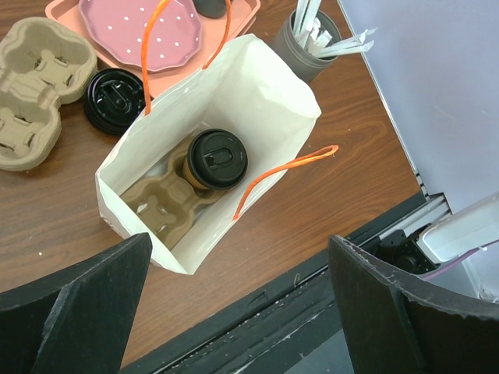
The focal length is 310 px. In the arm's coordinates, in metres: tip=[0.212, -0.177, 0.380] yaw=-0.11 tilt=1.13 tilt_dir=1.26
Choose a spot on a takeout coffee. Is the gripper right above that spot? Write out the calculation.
Takeout coffee: at (217, 158)
Going straight down, the gripper lands at: (152, 258)
Gap right in the image ≈ 0.063 m
Gap up in the image ≈ 0.134 m
Image right, in the arm's axes = (cos(yaw), sin(yaw)) = (cos(-0.11), sin(-0.11)) = (0.994, -0.110)
Image up, in the arm's axes = (-sin(yaw), cos(yaw)) = (0.110, 0.994)
Move = gap right * image right + gap up * image up = 0.063 * (0.994, -0.110) + 0.134 * (0.110, 0.994) = (0.077, 0.126) m
New position = tip + move = (0.212, -0.177) + (0.077, 0.126) = (0.289, -0.051) m
Length of the move = sqrt(0.077^2 + 0.126^2) = 0.148 m
Lined up (within 0.02 m)? 0.148 >= 0.02, so no
